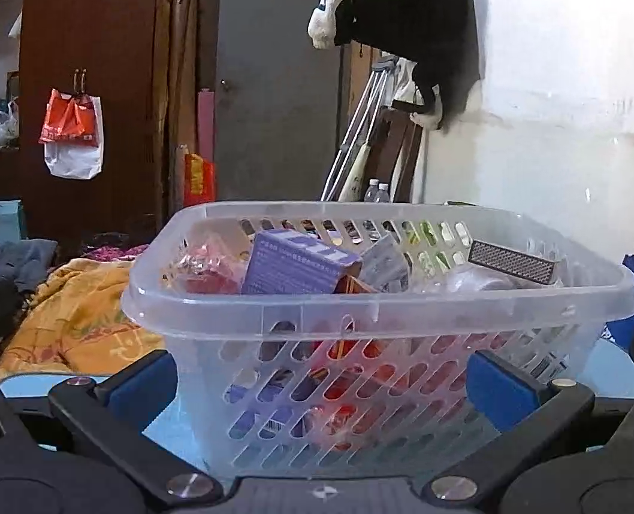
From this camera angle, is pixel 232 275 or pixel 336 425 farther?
pixel 232 275

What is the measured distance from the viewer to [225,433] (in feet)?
0.732

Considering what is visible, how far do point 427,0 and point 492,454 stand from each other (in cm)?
138.5

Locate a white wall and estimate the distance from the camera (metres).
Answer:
(559, 127), 0.893 metres

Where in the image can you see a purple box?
(295, 262)

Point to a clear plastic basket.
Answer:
[379, 306]

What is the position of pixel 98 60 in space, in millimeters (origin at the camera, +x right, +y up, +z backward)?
(-1118, 1000, -1931)

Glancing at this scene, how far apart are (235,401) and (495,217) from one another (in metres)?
0.263

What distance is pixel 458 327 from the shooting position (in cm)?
18.7

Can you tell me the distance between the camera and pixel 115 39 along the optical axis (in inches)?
75.55

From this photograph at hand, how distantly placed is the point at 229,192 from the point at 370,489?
265.6 centimetres

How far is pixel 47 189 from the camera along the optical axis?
6.750 feet

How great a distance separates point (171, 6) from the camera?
218.6 cm

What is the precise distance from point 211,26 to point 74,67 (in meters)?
0.844

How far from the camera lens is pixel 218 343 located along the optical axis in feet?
0.641

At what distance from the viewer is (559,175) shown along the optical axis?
0.912 meters

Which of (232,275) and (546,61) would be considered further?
(546,61)

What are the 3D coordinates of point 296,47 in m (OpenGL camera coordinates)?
(-0.124, 1.236, -2.438)

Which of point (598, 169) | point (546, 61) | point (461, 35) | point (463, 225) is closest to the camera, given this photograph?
point (463, 225)

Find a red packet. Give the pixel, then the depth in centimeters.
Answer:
[207, 270], 25.7 centimeters

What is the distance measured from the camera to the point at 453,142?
4.548 feet
